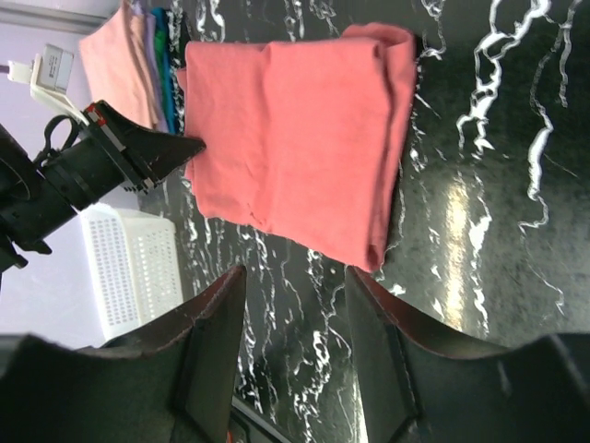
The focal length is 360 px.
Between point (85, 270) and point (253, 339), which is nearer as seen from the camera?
point (253, 339)

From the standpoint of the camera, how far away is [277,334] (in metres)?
0.519

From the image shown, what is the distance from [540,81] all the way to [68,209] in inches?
16.17

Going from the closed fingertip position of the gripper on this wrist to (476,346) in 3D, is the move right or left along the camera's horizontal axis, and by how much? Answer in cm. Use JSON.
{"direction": "right", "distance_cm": 3.6}

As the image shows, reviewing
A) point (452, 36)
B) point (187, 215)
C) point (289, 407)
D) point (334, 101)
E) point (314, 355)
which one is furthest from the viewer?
point (187, 215)

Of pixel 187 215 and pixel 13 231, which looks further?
pixel 187 215

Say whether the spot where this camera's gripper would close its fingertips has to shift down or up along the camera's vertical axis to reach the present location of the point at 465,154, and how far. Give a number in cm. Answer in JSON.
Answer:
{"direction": "up", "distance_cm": 7.5}

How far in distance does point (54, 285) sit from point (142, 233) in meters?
0.298

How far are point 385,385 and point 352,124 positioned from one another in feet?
0.898

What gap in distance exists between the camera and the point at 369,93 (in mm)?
303

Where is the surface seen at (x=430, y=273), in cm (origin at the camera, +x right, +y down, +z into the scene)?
(12.0, 4.4, 32.6)

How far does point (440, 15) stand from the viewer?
0.906ft

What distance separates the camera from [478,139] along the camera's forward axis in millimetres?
274

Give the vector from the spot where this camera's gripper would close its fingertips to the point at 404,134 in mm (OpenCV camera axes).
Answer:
(91, -96, 156)

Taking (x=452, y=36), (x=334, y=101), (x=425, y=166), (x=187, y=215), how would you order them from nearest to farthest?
(x=452, y=36)
(x=425, y=166)
(x=334, y=101)
(x=187, y=215)

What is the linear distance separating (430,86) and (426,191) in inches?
3.40

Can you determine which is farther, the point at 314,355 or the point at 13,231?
the point at 314,355

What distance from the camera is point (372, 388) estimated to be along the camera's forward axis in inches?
3.79

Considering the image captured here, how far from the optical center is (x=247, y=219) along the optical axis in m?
0.449

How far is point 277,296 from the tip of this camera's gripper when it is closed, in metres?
0.359

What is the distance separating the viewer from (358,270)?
135 millimetres

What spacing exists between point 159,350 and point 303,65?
326 millimetres

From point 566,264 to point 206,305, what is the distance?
26.0cm

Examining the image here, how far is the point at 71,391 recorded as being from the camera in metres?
0.041

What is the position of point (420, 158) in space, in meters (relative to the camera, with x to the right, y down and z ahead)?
(0.105, -0.058, 0.311)

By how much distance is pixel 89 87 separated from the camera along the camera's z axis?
705mm

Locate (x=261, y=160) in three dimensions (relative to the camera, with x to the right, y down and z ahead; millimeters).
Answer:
(-43, -74, 412)
